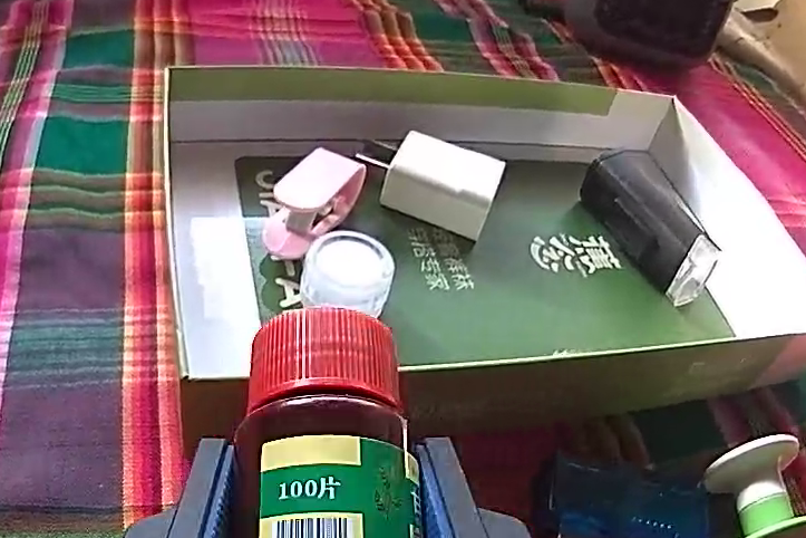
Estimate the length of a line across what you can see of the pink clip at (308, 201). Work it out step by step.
True size ≈ 4.2 cm
Edges: (264, 242), (353, 161)
Size in the image = √((353 − 264)² + (242 − 161)²) = 120 px
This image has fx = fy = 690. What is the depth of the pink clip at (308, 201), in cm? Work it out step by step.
Distance from the camera = focal length × true size ÷ size in the image = 690 × 4.2 ÷ 120 = 24.1 cm
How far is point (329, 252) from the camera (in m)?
0.208
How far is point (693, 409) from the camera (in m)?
0.211
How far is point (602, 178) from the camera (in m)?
0.260
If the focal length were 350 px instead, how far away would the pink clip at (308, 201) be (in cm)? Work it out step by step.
Distance from the camera = focal length × true size ÷ size in the image = 350 × 4.2 ÷ 120 = 12.2 cm
